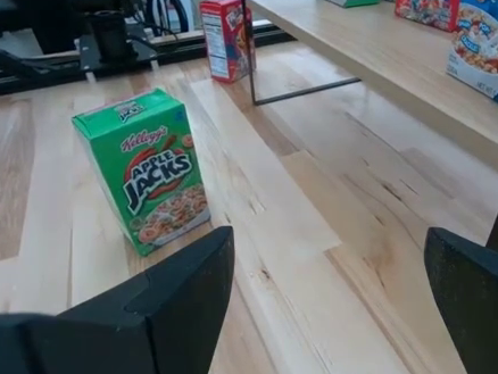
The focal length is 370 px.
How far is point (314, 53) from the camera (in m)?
0.70
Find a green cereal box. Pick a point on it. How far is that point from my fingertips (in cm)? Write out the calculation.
Where the fingertips would meet: at (334, 244), depth ~ 10.9 cm
Green cereal box: at (135, 134), depth ~ 26.4 cm
Forward = object depth - fingertip depth = 26.4 - 10.9 = 15.5 cm
Right of the fingertips ~ -12.8 cm
Down from the fingertips ~ -5.2 cm
Total distance = sqrt(forward**2 + right**2 + down**2) = sqrt(15.5**2 + (-12.8)**2 + (-5.2)**2) = 20.8 cm
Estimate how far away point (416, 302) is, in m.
0.28
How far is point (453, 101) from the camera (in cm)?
21.4
